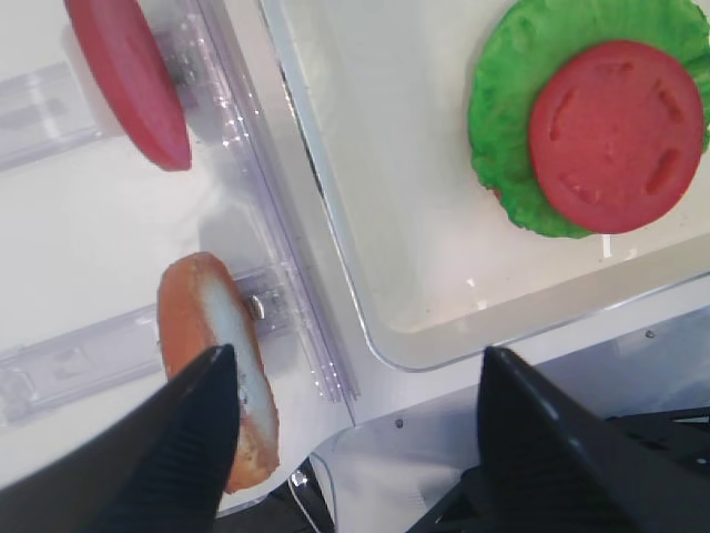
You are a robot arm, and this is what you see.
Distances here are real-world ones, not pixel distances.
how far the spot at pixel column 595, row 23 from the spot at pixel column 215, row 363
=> ~21.7 cm
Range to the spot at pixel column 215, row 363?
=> ~10.5 cm
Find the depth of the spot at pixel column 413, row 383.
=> ~30.1 cm
